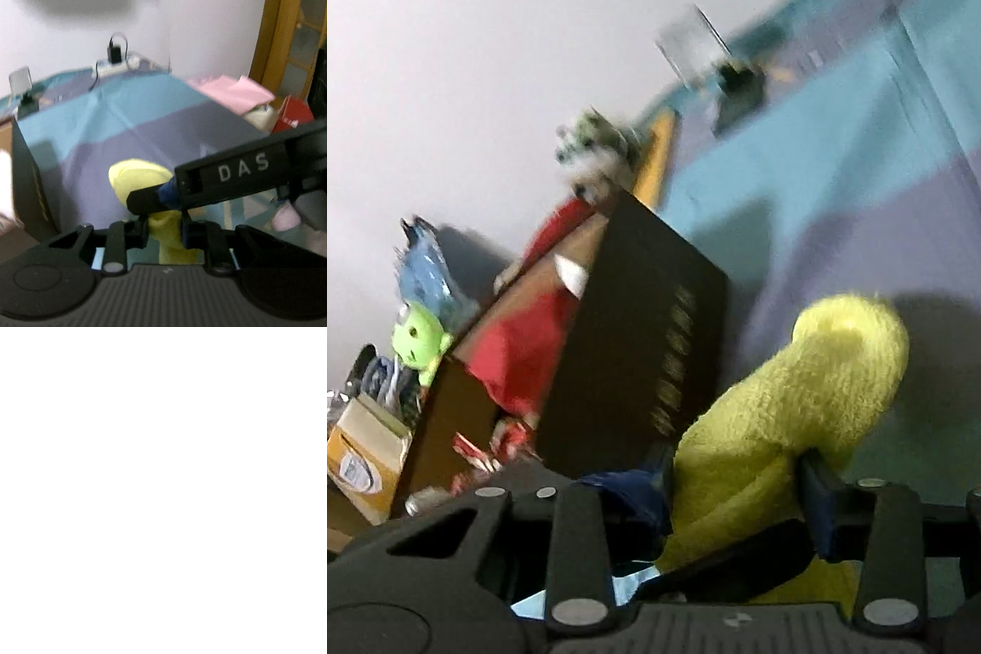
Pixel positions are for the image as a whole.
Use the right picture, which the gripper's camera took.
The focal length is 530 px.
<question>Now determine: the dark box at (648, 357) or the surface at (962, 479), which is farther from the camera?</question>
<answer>The dark box at (648, 357)</answer>
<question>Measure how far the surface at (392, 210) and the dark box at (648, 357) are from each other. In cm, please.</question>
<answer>86.4 cm</answer>
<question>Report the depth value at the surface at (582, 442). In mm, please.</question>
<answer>240 mm</answer>
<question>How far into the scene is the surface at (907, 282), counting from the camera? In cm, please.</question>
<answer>24.3 cm</answer>
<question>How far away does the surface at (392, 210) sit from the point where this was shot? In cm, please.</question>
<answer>93.7 cm</answer>
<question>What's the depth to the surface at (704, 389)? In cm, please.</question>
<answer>31.1 cm</answer>
